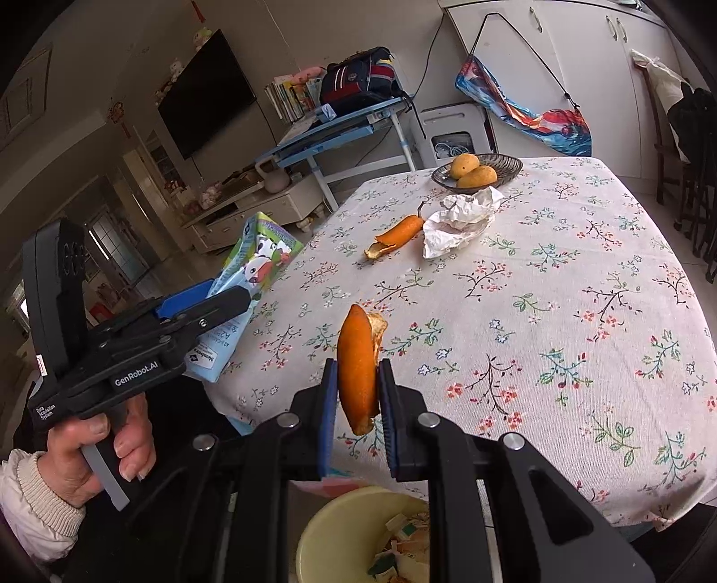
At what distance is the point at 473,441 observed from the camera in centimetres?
6.8

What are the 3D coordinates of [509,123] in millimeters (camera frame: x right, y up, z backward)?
(637, 746, -856)

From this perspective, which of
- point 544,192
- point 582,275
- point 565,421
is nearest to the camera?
point 565,421

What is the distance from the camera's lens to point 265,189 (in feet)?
5.374

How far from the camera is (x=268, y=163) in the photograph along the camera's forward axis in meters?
1.499

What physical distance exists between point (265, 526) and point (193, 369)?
0.489 feet

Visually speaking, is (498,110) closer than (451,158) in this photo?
Yes

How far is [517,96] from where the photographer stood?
771 millimetres

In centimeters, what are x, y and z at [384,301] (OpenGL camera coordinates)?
(2.5, 0.0, -25.9)

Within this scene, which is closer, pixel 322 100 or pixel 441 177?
pixel 441 177

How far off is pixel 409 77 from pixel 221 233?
1894 mm

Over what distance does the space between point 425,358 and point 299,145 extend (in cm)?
132.7

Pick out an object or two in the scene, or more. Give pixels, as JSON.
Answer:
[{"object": "cabinet", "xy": [583, 67]}]

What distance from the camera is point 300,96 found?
1.250 meters

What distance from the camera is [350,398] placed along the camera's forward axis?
104 mm

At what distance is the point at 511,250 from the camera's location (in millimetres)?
240

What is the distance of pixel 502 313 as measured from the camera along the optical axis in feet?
0.631

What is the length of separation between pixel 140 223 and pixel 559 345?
16.555 feet
